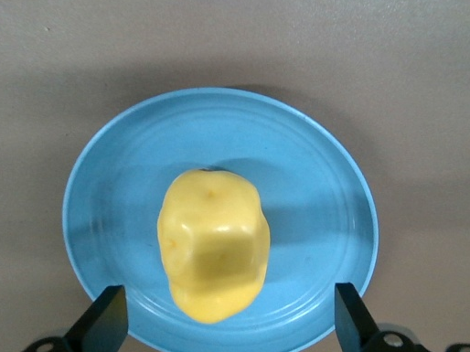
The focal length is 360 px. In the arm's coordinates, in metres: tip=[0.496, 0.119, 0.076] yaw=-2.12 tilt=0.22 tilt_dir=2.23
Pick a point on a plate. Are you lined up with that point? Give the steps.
Plate: pixel (243, 133)
Where the gripper would land: (240, 247)
Gap right in the image ≈ 0.000 m
Gap up in the image ≈ 0.057 m
Image right, in the arm's axes = (cos(yaw), sin(yaw)) = (cos(-2.12), sin(-2.12)) = (-0.522, -0.853)
Image up, in the arm's axes = (-sin(yaw), cos(yaw)) = (0.853, -0.522)
Move = gap right × image right + gap up × image up = 0.000 × (-0.522, -0.853) + 0.057 × (0.853, -0.522) = (0.049, -0.030) m
Goal = tip + move = (0.496, 0.119) + (0.049, -0.030) = (0.545, 0.089) m
Length of the move = √(0.049² + (-0.030)²) = 0.057 m
Lined up (within 0.02 m)? 0.057 ≥ 0.02, so no
